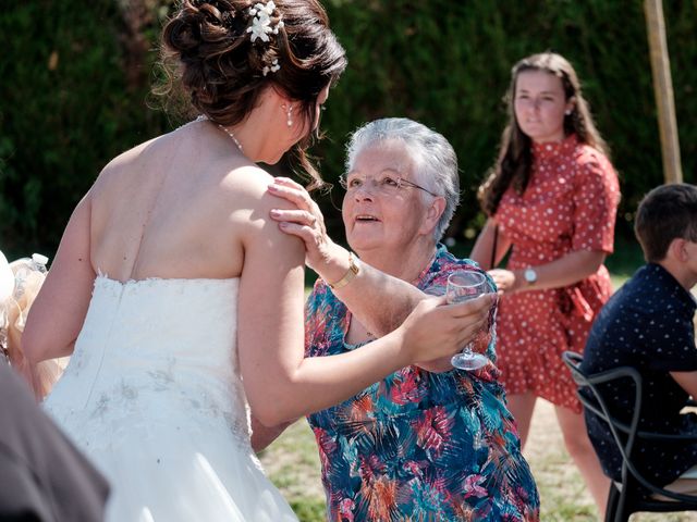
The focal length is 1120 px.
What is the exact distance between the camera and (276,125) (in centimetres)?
261

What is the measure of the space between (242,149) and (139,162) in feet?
0.78

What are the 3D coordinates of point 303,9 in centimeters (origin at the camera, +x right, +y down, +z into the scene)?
(-11, -59, 260)

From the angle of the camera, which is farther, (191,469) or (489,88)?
(489,88)

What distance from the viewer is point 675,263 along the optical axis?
4270 millimetres

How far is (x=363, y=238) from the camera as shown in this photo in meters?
3.46

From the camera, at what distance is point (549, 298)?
5.49 meters

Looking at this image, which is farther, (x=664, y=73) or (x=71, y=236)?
(x=664, y=73)

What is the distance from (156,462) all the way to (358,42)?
10.1 m

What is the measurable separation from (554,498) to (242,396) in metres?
3.36

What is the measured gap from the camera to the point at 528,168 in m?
5.70

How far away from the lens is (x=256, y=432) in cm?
325

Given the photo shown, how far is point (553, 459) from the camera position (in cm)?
621

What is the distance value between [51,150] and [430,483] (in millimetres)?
9288

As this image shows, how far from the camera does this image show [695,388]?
3959 mm

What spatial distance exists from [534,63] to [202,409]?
154 inches

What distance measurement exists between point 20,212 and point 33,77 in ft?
4.65

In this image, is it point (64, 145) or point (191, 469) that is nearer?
point (191, 469)

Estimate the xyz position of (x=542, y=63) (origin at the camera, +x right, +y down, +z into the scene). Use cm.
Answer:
(102, -104, 588)

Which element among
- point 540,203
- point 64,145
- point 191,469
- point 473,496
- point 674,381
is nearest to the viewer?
point 191,469

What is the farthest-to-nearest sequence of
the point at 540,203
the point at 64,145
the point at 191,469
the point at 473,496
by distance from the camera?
the point at 64,145 > the point at 540,203 > the point at 473,496 > the point at 191,469

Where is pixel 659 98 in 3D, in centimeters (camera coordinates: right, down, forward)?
(168, -88, 602)

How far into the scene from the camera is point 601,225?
542 cm
